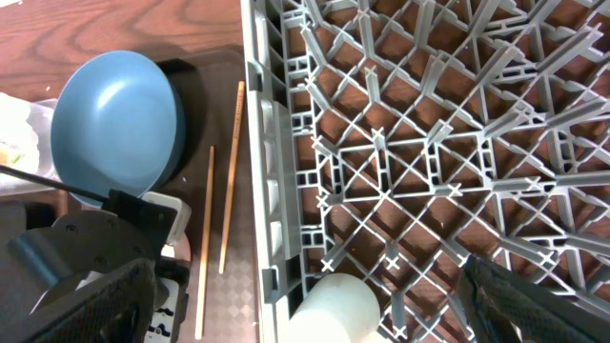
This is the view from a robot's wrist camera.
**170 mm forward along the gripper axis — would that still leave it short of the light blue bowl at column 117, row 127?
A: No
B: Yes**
B

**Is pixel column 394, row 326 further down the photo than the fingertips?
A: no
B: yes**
B

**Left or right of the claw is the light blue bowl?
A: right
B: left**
B

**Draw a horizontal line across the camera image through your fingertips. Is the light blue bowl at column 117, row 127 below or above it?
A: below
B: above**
B

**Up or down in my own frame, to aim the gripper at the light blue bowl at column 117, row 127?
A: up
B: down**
B

